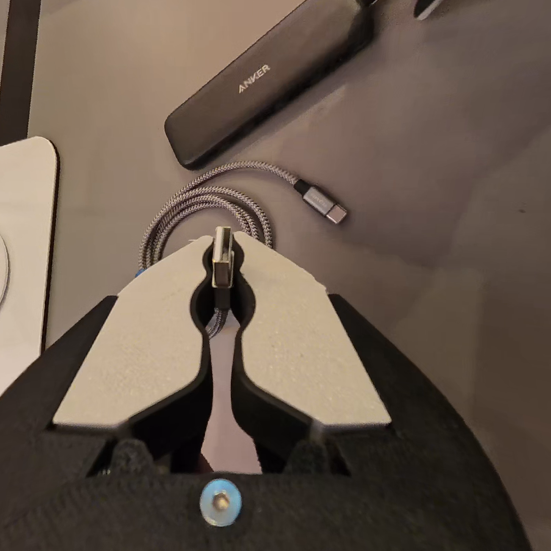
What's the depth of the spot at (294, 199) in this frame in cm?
About 18.2 centimeters.

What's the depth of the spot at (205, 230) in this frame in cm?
About 19.7 centimeters.

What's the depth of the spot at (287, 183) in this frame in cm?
About 18.5 centimeters.

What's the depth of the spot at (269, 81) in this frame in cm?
About 18.0 centimeters.

